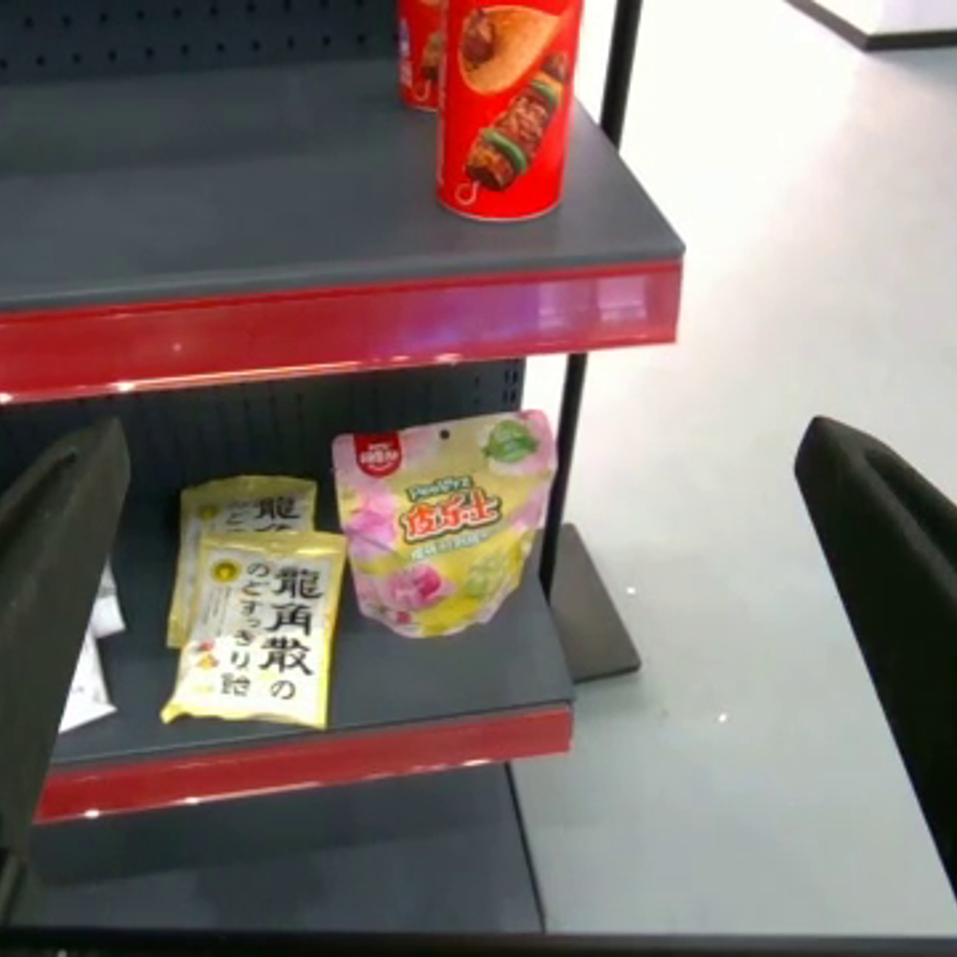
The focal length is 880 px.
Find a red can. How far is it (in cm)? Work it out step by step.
Pixel: (514, 107)
Opposite edges: (436, 106), (569, 112)
Size in the image = sqrt((569 - 436)^2 + (112 - 106)^2) = 133 px
Real size ≈ 6.4 cm
Depth = focal length * real size / size in the image = 880 * 6.4 / 133 = 42.3 cm
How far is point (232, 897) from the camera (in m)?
1.03
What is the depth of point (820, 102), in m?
2.78
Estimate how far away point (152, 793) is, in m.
0.72
